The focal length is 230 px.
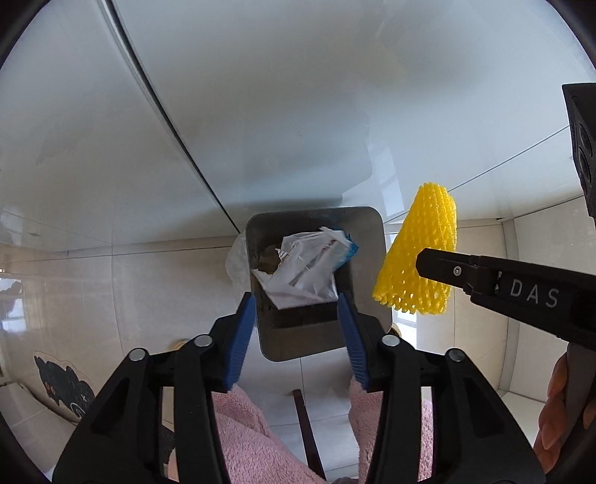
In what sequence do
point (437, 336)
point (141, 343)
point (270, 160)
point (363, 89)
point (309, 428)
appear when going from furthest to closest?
point (437, 336)
point (141, 343)
point (309, 428)
point (270, 160)
point (363, 89)

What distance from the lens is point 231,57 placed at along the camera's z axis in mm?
84

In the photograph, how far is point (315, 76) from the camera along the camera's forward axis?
0.342ft

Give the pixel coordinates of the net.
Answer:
[421, 229]

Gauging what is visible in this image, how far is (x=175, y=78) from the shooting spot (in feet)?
0.286

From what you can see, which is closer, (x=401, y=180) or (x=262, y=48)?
(x=262, y=48)

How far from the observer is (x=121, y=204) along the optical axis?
24.8 centimetres

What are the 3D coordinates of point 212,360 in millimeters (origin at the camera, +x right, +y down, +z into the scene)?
(-31, 43, 70)

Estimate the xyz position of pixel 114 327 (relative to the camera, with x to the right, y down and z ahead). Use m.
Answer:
(-0.591, 0.281, 0.516)

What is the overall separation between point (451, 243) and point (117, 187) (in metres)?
0.321

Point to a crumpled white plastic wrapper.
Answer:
[304,274]

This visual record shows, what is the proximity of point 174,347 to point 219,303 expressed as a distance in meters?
0.206

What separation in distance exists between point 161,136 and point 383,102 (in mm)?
160

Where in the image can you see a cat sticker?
[63, 387]

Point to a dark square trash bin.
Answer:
(367, 298)

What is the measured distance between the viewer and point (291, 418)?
1.813 feet

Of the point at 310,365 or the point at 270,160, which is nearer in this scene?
the point at 270,160

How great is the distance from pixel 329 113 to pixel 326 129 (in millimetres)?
20

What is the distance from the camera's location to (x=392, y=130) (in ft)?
0.534

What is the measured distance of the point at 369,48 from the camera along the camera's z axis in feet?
0.268

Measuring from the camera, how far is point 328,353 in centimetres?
60.0
